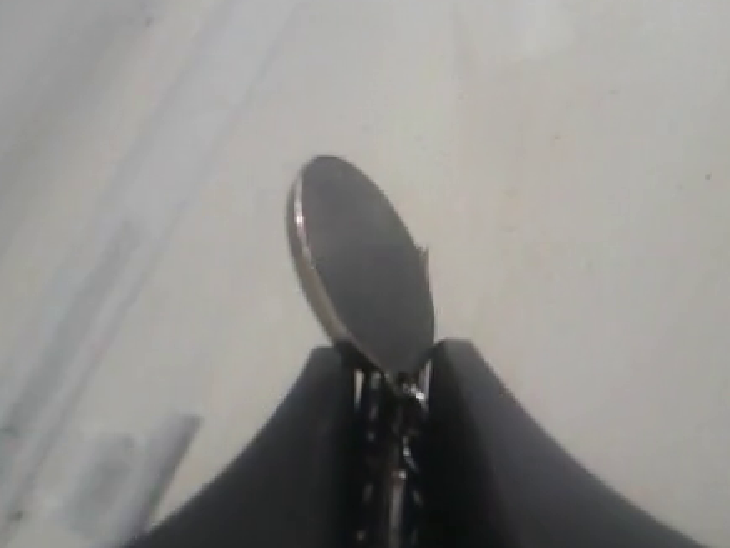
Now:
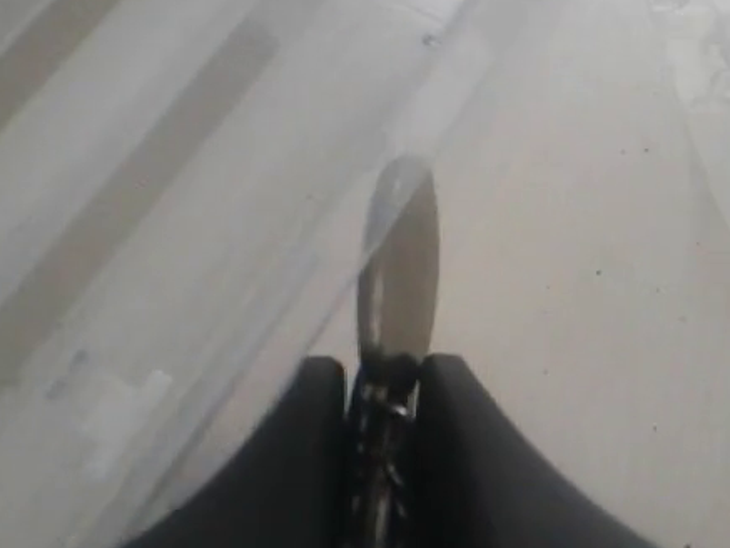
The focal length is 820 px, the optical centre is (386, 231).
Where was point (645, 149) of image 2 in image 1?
[396, 34]
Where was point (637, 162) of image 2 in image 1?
[387, 47]
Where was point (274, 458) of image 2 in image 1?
on the gripper
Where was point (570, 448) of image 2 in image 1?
[315, 322]
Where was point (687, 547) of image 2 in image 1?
hidden
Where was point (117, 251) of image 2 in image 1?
out of view
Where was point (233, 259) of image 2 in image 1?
out of view
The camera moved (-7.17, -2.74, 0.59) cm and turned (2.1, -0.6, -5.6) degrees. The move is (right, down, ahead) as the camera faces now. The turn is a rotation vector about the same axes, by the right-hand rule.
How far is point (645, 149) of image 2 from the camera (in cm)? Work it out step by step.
Same point in image 1: (396, 34)
Lens distortion: small
With the camera's turn undone = (396, 34) rotated by (-2.1, 0.6, 5.6) degrees = (422, 68)
Parallax in x = 422 - 645 = -223 px
Pixels from centre = 422 - 386 = 36 px
Depth = (focal length * move right - pixels from centre * move ahead) / parallax = (820 * (-7.17) - 36 * 0.59) / (-223) = (-5879.4 - 21.24) / (-223) = -5900.64 / (-223) = 26.5 cm
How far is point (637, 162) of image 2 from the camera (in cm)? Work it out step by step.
Same point in image 1: (387, 47)
Lens distortion: small
With the camera's turn undone = (387, 47) rotated by (-2.1, 0.6, 5.6) degrees = (412, 80)
Parallax in x = 412 - 637 = -225 px
Pixels from centre = 412 - 386 = 26 px
Depth = (focal length * move right - pixels from centre * move ahead) / parallax = (820 * (-7.17) - 26 * 0.59) / (-225) = (-5879.4 - 15.34) / (-225) = -5894.74 / (-225) = 26.2 cm
